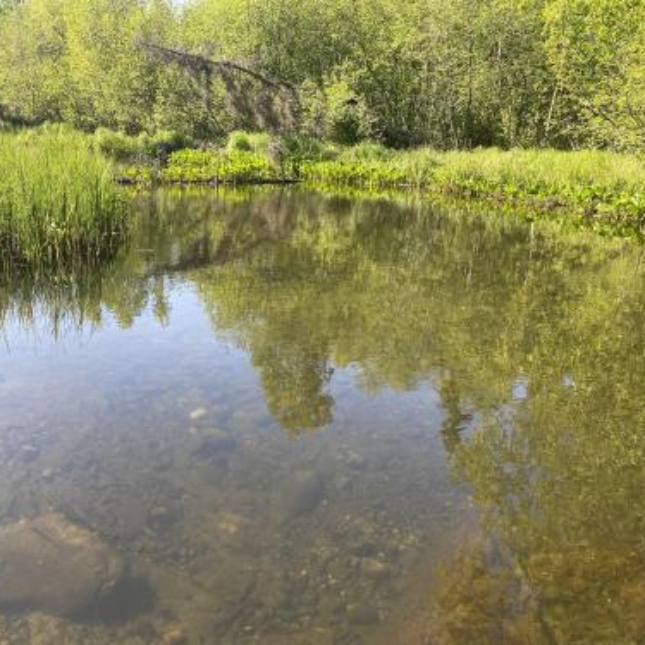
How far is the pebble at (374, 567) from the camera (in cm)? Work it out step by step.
Edges: (360, 565), (391, 572)
Real span ≈ 12.3 cm
Span in the image = √((391 − 360)² + (572 − 565)²) = 32 px
Focal length ≈ 660 px
Depth = focal length × real span / span in the image = 660 × 12.3 / 32 = 253.7 cm
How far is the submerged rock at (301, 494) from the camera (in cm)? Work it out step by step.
Edges: (303, 469), (303, 515)
Real span ≈ 21.3 cm
Span in the image = 515 − 469 = 46 px
Depth = focal length × real span / span in the image = 660 × 21.3 / 46 = 305.6 cm
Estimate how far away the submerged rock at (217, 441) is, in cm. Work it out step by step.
Edges: (193, 443), (236, 443)
Real span ≈ 22.5 cm
Span in the image = 236 − 193 = 43 px
Depth = focal length × real span / span in the image = 660 × 22.5 / 43 = 345.3 cm
